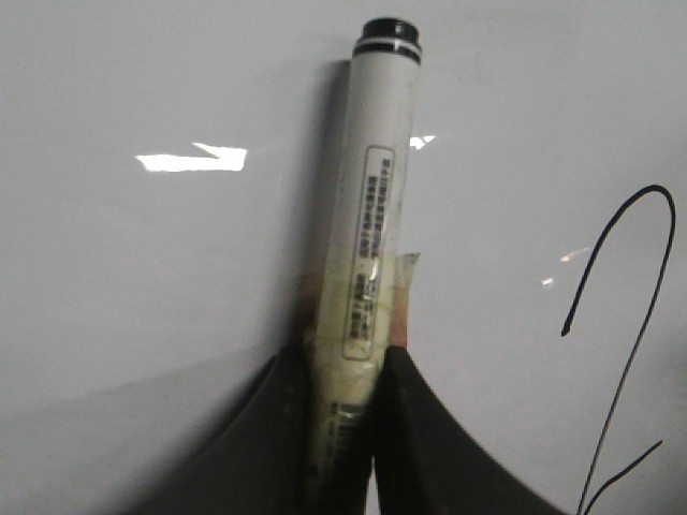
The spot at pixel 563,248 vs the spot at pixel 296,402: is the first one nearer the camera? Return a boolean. False
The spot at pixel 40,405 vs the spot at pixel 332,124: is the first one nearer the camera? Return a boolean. True
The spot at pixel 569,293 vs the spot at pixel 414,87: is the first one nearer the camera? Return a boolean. False
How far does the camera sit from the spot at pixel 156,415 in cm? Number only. 10.7
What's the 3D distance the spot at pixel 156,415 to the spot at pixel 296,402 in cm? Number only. 3.6
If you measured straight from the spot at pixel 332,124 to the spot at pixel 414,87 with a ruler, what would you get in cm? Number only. 2.4
